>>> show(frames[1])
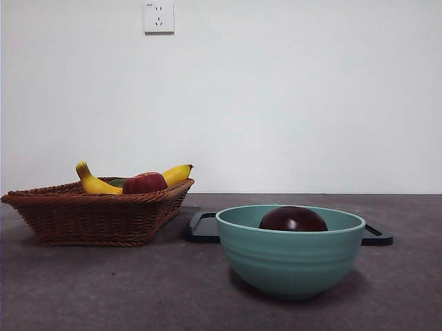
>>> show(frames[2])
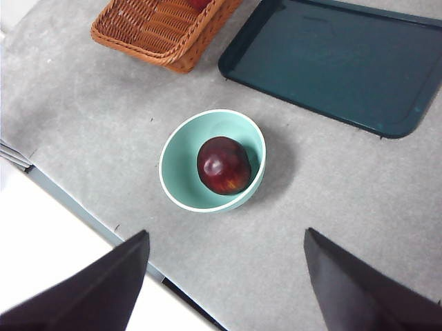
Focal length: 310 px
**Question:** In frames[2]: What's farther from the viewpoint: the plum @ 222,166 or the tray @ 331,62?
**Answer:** The tray.

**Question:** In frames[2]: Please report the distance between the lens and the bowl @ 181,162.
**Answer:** 14.8 inches.

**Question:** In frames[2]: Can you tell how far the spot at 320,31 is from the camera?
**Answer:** 16.4 inches.

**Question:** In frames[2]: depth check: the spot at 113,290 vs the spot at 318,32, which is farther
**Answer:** The spot at 318,32.

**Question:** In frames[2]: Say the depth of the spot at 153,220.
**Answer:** 15.1 inches.

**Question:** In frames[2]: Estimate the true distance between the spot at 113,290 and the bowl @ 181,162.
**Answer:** 11.4 inches.

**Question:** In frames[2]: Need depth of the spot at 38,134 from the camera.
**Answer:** 20.3 inches.

